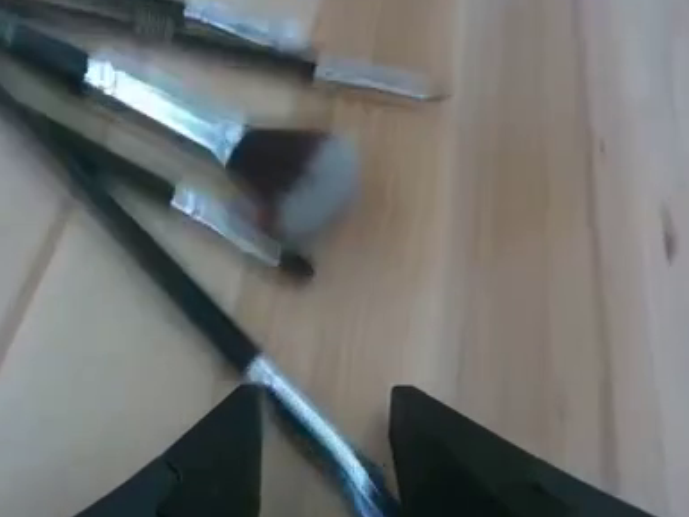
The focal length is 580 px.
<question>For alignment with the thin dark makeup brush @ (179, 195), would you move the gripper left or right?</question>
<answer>left</answer>
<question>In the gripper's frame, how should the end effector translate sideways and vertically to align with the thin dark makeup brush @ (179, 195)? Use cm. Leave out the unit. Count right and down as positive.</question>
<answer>[-3.2, -3.2]</answer>
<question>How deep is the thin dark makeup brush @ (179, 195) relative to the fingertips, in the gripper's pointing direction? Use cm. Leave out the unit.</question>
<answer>4.1</answer>
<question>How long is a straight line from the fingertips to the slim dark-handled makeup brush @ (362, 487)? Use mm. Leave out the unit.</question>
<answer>16</answer>
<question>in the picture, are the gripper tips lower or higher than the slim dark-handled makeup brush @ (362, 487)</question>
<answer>higher</answer>
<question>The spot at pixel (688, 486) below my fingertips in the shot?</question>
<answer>yes</answer>
